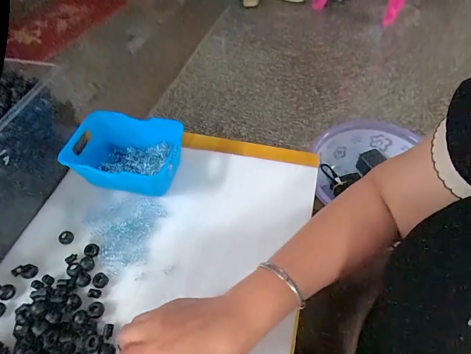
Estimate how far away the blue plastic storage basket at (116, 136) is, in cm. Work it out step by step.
Opposite edges: (62, 148), (179, 165)
Actual size ~ 17.1 cm
Size in pixels = sqrt((179 - 62)**2 + (165 - 148)**2) = 118 px
Focal length ~ 310 px
Depth = focal length * actual size / size in pixels = 310 * 17.1 / 118 = 44.9 cm
